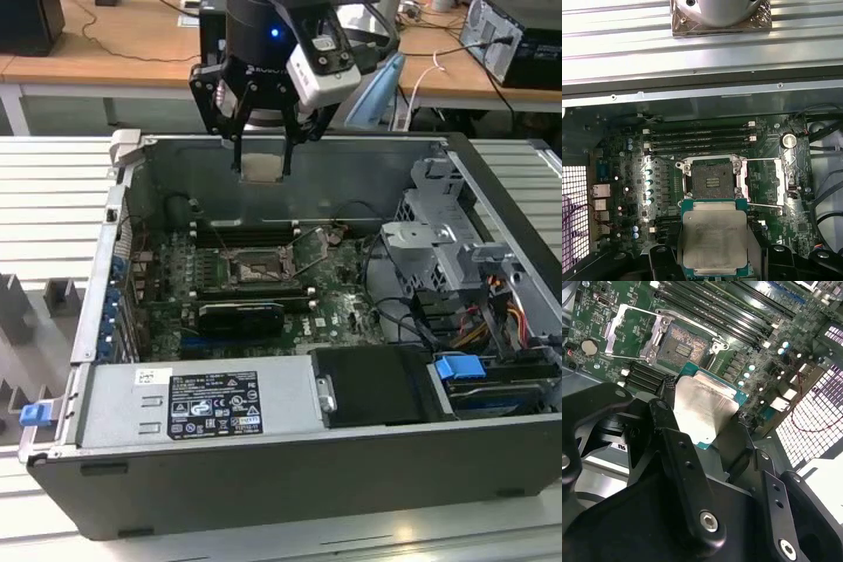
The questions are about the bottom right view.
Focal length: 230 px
- measured depth of point (593, 440) (mm): 99
- measured depth of point (806, 310) (mm): 283
- measured depth of point (767, 491) (mm): 89
- measured depth of point (764, 429) (mm): 358
- measured depth of point (825, 309) (mm): 229
- measured depth of point (769, 418) (mm): 359
